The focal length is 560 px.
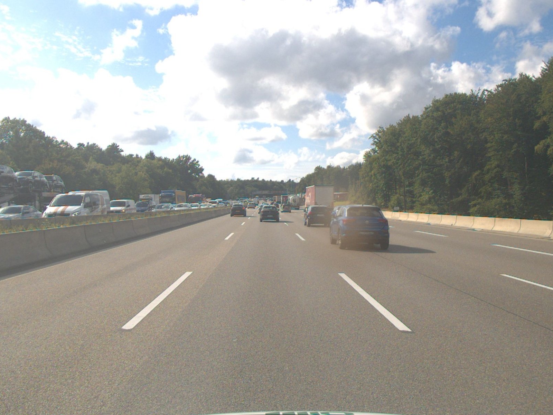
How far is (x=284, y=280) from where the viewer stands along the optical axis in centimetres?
1135

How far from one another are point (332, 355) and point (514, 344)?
2130 millimetres

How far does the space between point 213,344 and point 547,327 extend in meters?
4.27

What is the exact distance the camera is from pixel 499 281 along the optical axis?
11.6m

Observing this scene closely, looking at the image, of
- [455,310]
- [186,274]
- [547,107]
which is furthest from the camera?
[547,107]

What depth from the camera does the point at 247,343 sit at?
20.5ft

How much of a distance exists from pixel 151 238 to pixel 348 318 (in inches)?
758

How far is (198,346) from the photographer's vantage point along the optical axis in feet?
20.2

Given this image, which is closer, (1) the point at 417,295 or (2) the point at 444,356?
(2) the point at 444,356

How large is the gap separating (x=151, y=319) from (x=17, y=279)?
17.8ft

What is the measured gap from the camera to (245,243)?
74.6ft

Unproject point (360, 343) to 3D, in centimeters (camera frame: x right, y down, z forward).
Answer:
(95, 148, 635)

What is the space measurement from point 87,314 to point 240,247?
1253cm

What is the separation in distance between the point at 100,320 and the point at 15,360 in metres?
1.99

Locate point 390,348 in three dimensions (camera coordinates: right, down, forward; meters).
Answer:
(1.23, 1.45, 6.04)

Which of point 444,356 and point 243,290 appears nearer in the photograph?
point 444,356

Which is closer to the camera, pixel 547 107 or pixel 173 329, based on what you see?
pixel 173 329

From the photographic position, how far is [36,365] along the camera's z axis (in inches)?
212

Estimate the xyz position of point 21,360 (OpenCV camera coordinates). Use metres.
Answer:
(-2.51, 1.44, 5.53)

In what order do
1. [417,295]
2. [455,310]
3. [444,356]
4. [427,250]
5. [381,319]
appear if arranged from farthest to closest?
[427,250], [417,295], [455,310], [381,319], [444,356]

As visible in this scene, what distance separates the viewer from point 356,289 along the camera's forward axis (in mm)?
10414

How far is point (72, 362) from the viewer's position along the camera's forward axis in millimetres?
5604

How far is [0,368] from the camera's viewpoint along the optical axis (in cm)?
526
